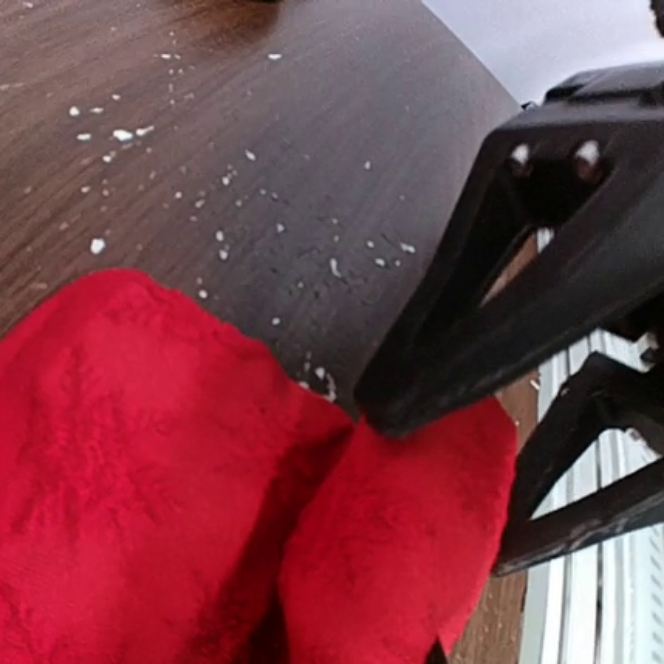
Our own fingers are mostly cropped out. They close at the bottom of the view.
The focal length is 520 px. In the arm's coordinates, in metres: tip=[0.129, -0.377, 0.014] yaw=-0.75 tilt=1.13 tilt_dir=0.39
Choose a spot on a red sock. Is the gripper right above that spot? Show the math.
Red sock: pixel (166, 511)
Going straight down, the gripper lands at: (371, 652)
Error right in the picture ≈ -0.043 m
Error up in the picture ≈ 0.021 m
Picture right, in the arm's axes = (cos(yaw), sin(yaw)) = (cos(-0.75), sin(-0.75)) = (0.732, -0.682)
Picture up, in the arm's axes = (-sin(yaw), cos(yaw)) = (0.682, 0.732)
Move = error right × picture right + error up × picture up = -0.043 × (0.732, -0.682) + 0.021 × (0.682, 0.732) = (-0.017, 0.045) m
Target = tip + move = (0.129, -0.377) + (-0.017, 0.045) = (0.112, -0.332) m
Length of the move = √((-0.017)² + 0.045²) = 0.048 m
Lined up (within 0.02 m)? 0.048 ≥ 0.02, so no
